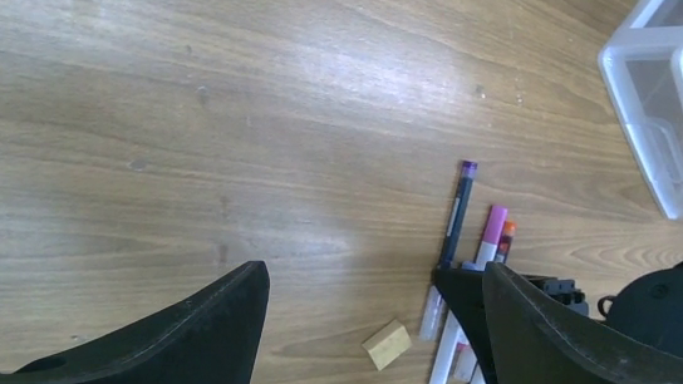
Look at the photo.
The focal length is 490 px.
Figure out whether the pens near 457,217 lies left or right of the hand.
right
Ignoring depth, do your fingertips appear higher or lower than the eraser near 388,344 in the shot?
higher
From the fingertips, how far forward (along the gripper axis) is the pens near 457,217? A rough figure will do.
15 centimeters
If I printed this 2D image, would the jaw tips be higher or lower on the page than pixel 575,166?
lower
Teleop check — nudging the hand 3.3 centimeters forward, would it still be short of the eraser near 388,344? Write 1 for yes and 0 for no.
1
